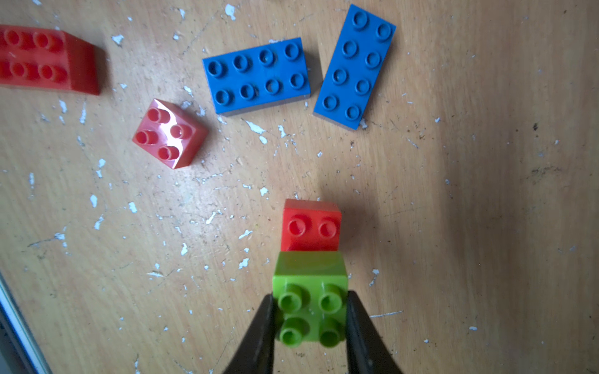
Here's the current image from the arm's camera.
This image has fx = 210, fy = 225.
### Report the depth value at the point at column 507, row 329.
Somewhere near 19.7 centimeters.

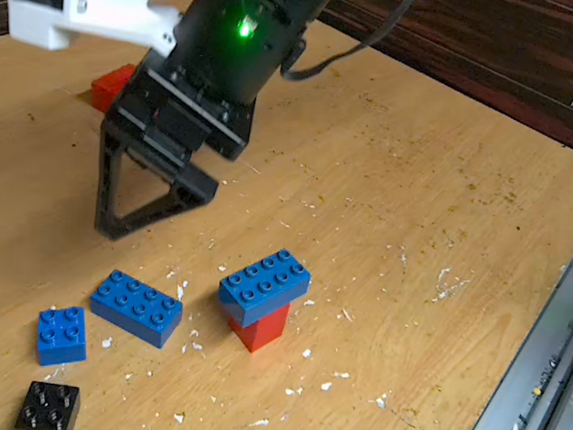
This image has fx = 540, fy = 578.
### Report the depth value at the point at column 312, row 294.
Somewhere near 48.1 centimeters.

